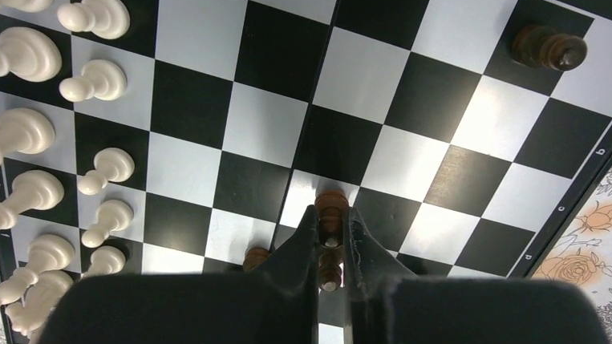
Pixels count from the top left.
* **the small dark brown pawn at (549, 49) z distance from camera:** 11.5cm
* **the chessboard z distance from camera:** 14.1cm
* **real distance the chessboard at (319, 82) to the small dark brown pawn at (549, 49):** 8.2cm
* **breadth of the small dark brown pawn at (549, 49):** 1.4cm
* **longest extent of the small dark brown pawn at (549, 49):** 2.7cm
